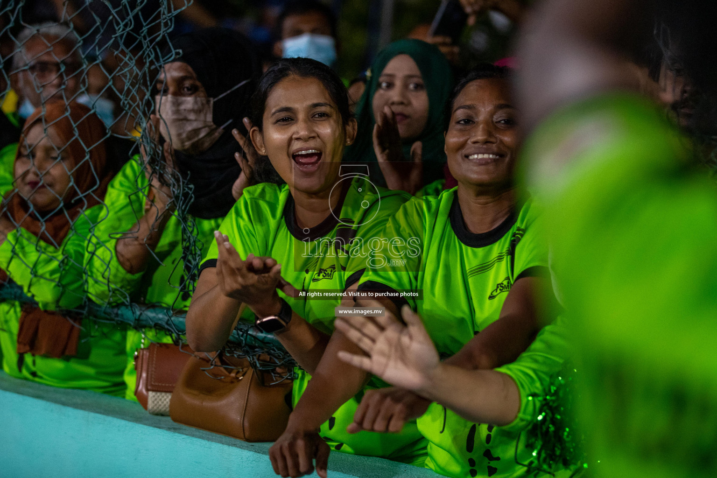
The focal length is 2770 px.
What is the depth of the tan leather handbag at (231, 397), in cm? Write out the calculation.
Edges: (177, 380), (290, 411)
True size ≈ 17.8 cm
Apparent size = √((290 - 177)² + (411 - 380)²) = 117 px
Depth = focal length × true size / apparent size = 2770 × 17.8 / 117 = 421.4 cm
